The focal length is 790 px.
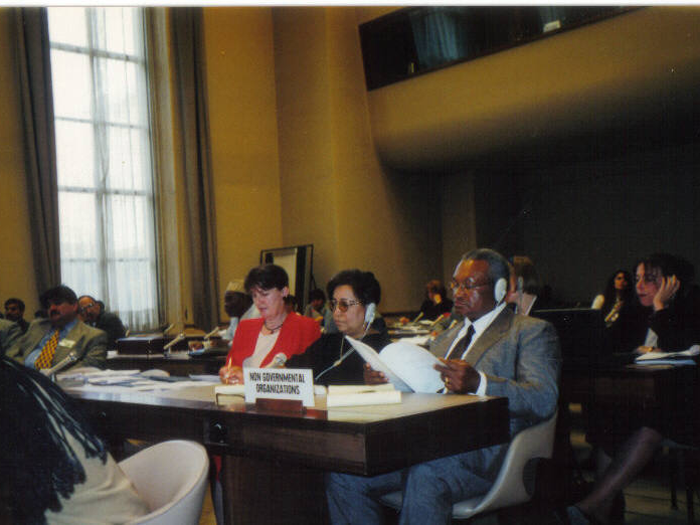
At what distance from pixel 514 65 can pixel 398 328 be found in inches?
133

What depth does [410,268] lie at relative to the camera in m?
11.4

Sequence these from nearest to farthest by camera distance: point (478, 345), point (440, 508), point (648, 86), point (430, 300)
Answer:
point (440, 508) → point (478, 345) → point (648, 86) → point (430, 300)

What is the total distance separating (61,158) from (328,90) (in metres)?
3.46

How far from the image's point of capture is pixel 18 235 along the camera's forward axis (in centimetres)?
912

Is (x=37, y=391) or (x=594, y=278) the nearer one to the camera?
(x=37, y=391)

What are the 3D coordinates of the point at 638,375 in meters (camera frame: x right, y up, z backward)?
(1.14, -0.45, -3.13)

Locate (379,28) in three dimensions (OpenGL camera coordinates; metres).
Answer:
(0.38, 3.01, -10.22)

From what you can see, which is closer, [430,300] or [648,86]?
[648,86]

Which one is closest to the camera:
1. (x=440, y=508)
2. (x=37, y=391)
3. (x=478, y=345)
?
(x=37, y=391)

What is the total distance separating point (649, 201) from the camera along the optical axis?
10.2 meters

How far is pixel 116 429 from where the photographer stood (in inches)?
96.1

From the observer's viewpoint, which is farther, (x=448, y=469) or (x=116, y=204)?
(x=116, y=204)

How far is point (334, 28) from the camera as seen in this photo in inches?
413

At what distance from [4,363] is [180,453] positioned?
0.50 m

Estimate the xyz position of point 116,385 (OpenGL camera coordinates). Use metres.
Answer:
(-0.85, -0.45, -2.90)

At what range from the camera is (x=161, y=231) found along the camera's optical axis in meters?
10.5

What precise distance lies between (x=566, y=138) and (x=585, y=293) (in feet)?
8.14

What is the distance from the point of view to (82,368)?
12.0ft

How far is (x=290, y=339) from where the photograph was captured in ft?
11.0

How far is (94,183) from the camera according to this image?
32.3ft

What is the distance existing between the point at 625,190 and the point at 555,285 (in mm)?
1590

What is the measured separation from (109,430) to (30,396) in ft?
3.83
